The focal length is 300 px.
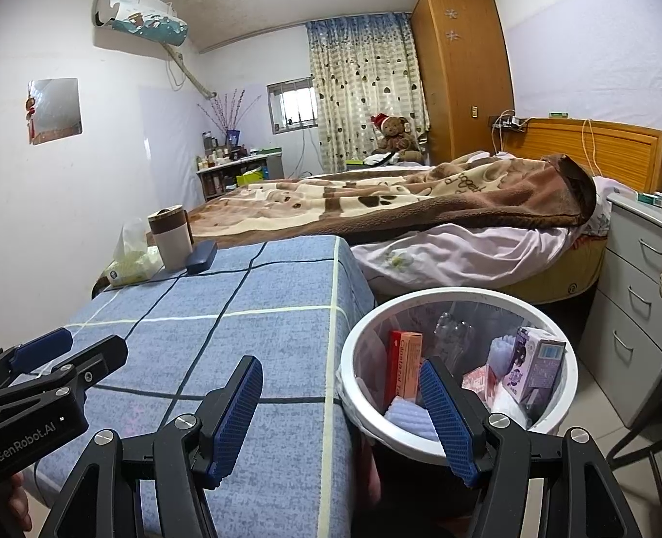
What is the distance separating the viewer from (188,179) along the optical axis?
231.6 centimetres

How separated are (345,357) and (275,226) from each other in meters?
0.739

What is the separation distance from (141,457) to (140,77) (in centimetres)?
250.1

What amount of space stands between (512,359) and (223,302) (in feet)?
1.284

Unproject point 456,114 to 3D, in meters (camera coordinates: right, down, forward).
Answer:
(0.871, -1.101, 1.768)

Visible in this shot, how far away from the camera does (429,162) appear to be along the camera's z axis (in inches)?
100.43

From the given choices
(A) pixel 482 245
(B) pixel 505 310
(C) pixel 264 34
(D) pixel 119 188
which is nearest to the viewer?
(B) pixel 505 310

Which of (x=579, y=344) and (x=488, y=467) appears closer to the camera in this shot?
(x=488, y=467)

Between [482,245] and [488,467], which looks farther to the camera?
[482,245]

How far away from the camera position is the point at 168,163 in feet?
6.655

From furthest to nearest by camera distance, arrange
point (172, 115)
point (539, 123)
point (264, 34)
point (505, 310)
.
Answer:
point (264, 34) > point (172, 115) > point (539, 123) > point (505, 310)

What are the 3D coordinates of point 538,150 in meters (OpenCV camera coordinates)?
(1.211, -0.723, 1.346)

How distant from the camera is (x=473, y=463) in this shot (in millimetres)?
61

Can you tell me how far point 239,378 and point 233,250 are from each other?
0.582 meters

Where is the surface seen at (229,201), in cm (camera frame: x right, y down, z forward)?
(-52.6, -35.5, 146.5)

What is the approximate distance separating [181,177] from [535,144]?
2616mm

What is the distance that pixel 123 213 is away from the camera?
1.552 meters

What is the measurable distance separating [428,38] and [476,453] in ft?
8.587

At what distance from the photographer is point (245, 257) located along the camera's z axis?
1.933ft

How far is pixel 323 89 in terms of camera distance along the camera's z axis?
2.415 m

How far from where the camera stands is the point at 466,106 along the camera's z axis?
1.730m

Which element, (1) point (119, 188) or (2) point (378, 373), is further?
(1) point (119, 188)

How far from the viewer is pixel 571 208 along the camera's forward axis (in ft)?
2.066
